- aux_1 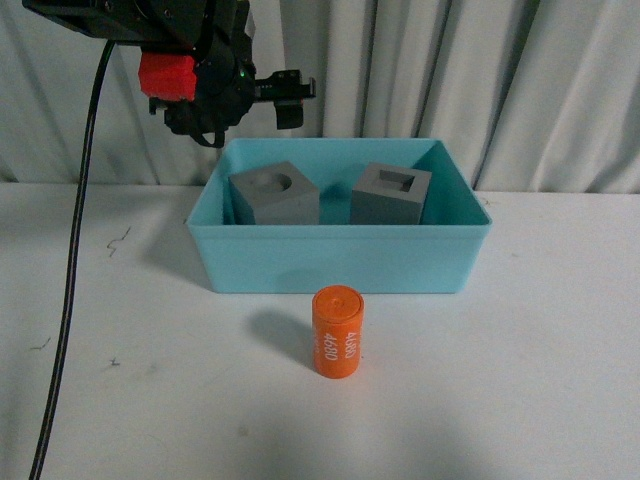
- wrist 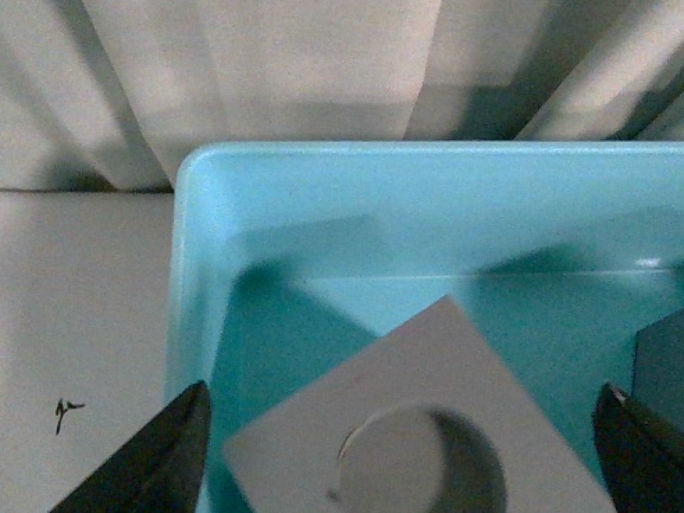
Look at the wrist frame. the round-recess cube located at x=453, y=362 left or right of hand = Right.
